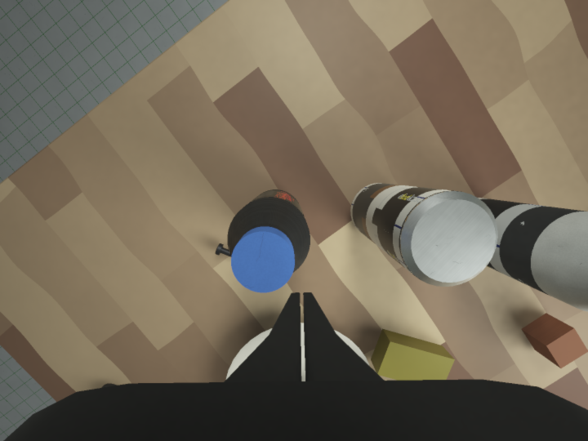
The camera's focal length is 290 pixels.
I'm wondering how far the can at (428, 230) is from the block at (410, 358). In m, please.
0.192 metres
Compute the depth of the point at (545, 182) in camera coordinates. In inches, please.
11.2 inches
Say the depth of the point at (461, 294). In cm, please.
30.1 centimetres
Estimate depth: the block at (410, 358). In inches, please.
11.2 inches
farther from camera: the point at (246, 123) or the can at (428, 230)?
the point at (246, 123)
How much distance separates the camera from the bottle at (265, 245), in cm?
13.5 centimetres
